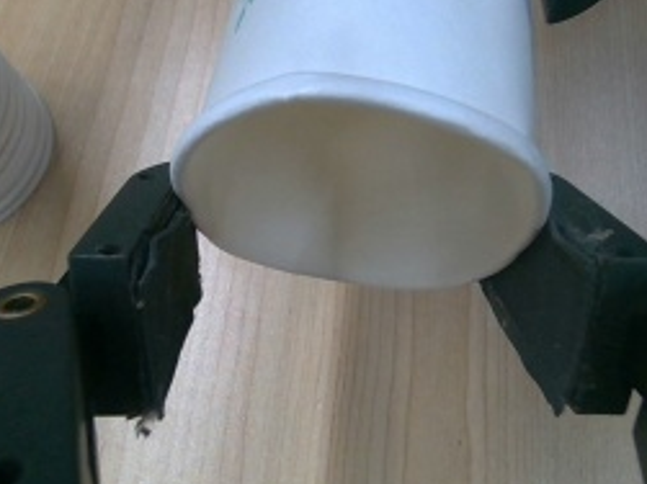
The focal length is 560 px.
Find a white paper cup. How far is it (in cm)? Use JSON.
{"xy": [362, 176], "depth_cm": 8.0}
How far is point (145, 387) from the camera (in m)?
0.081
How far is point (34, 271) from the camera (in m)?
0.194
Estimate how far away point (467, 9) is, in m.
0.072
